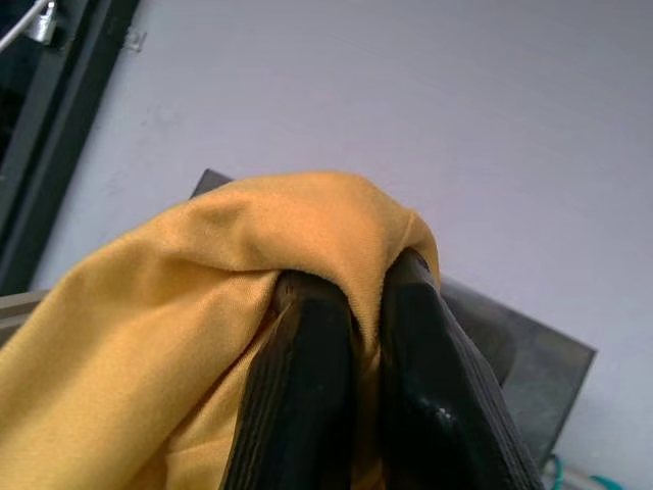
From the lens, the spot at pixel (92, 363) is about 9 centimetres away.
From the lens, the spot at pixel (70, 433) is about 8 centimetres away.
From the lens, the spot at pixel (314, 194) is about 9 centimetres away.
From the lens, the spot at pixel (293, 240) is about 8 centimetres away.
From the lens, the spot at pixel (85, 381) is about 9 centimetres away.
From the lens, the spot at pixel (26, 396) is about 9 centimetres away.
